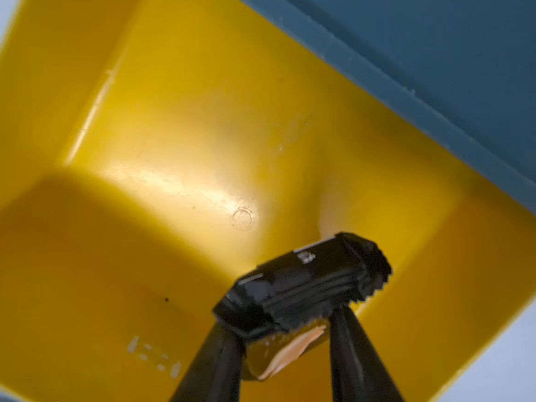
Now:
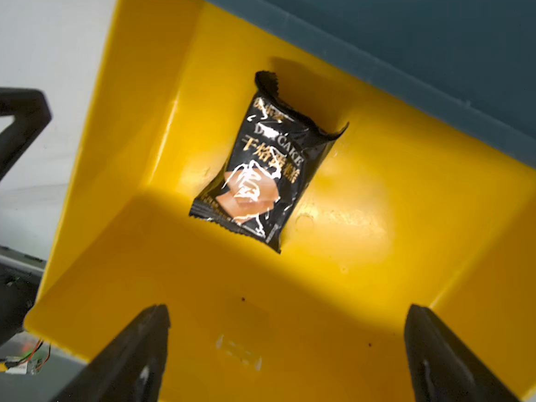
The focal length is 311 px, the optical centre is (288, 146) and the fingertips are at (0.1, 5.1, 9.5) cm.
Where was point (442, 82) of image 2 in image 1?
[394, 67]
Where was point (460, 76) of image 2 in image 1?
[412, 64]
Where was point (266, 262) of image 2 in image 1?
[197, 261]
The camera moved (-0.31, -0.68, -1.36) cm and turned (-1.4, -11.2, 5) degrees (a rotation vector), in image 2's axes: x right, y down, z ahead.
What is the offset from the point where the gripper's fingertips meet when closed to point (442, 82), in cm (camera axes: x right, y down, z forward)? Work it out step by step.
In image 1: (394, 67)
Lens distortion: small
Corrected for the turn = (394, 67) rotated by (1.4, 11.2, -5) degrees = (460, 39)
Parallax in y = 39 - 82 = -43 px
Pixels from centre = 39 - 146 = -107 px
Depth = (focal length * move down - pixels from centre * move ahead) / parallax = (311 * (-0.68) - (-107) * (-1.36)) / (-43) = (-211.48 - 145.52) / (-43) = -357 / (-43) = 8.3 cm
Right of the camera = (x - centre x) * depth / focal length = (442 - 288) * 8.3 / 311 = 4.1 cm
Down from the camera = (y - centre y) * depth / focal length = (82 - 146) * 8.3 / 311 = -1.7 cm
From the fingertips = (right, down, depth) - fingertips = (4.1, -1.7, 8.3) - (0.1, 5.1, 9.5) = (4.0, -6.8, -1.2) cm
If I closed now, would that point be between the fingertips? no
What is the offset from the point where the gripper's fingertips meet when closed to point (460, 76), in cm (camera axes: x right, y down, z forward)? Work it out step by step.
In image 1: (412, 64)
Lens distortion: small
Corrected for the turn = (412, 64) rotated by (1.4, 11.2, -5) degrees = (481, 32)
Parallax in y = 32 - 76 = -44 px
Pixels from centre = 32 - 146 = -114 px
Depth = (focal length * move down - pixels from centre * move ahead) / parallax = (311 * (-0.68) - (-114) * (-1.36)) / (-44) = (-211.48 - 155.04) / (-44) = -366.52 / (-44) = 8.3 cm
Right of the camera = (x - centre x) * depth / focal length = (460 - 288) * 8.3 / 311 = 4.6 cm
Down from the camera = (y - centre y) * depth / focal length = (76 - 146) * 8.3 / 311 = -1.9 cm
From the fingertips = (right, down, depth) - fingertips = (4.6, -1.9, 8.3) - (0.1, 5.1, 9.5) = (4.5, -7.0, -1.2) cm
If I closed now, would that point be between the fingertips? no
